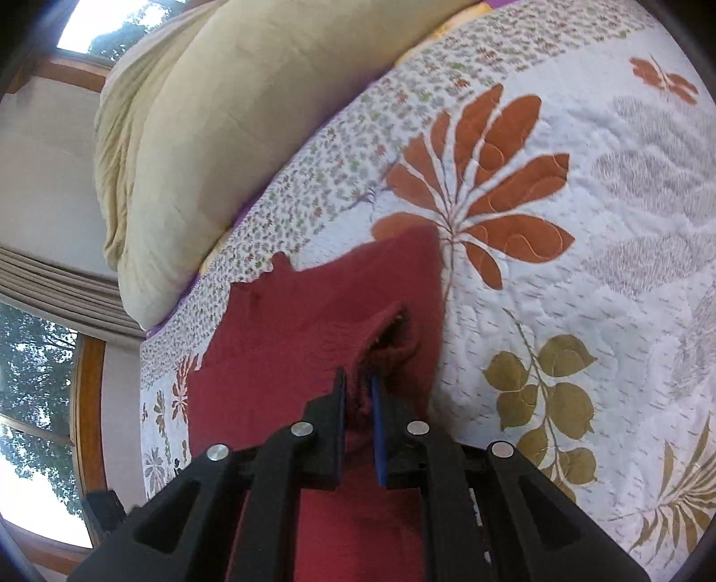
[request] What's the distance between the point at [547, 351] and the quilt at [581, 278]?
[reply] 37 millimetres
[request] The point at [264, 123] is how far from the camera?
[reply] 304 millimetres
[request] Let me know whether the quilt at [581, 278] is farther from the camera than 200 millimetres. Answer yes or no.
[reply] no
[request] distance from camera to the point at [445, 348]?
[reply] 144 millimetres
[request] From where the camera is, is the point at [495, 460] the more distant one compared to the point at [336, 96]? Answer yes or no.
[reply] no
